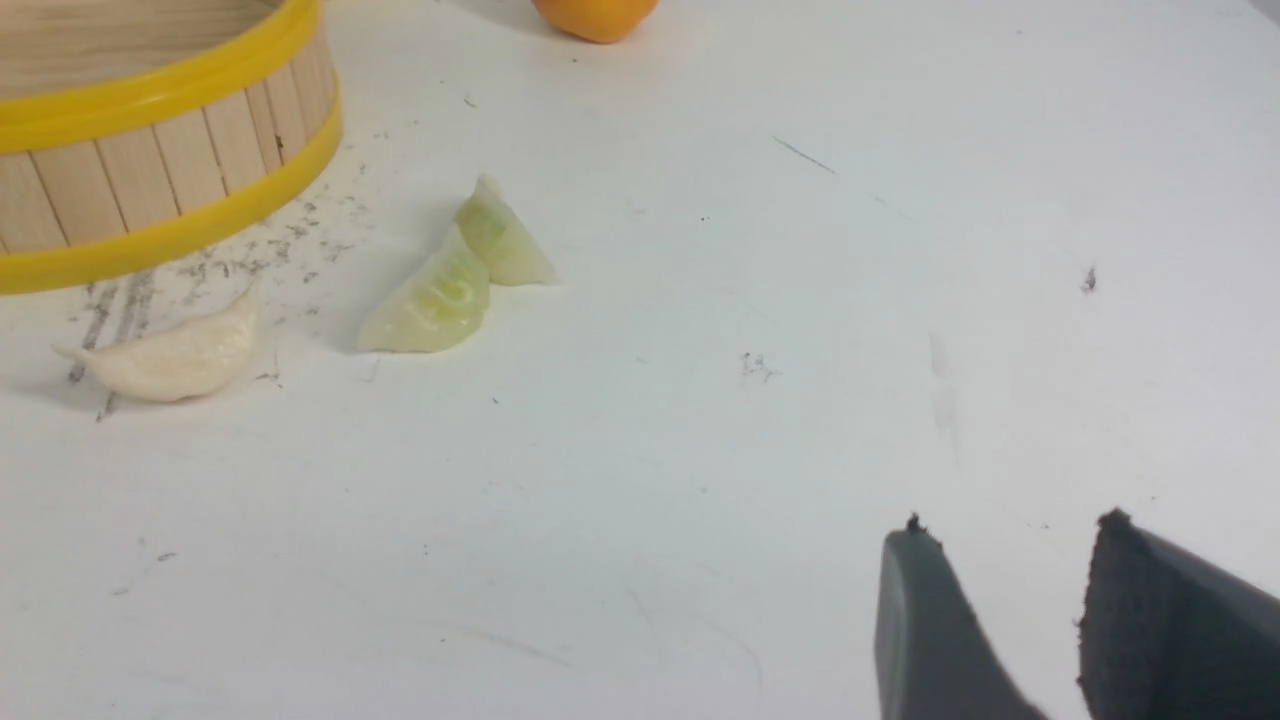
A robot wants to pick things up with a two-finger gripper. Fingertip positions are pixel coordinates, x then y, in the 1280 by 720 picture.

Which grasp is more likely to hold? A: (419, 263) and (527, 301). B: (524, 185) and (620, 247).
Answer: A

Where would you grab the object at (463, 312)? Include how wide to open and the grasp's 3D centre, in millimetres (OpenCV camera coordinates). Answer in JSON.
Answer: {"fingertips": [[385, 264], [553, 314]], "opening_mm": 68, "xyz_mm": [-69, -32, 328]}

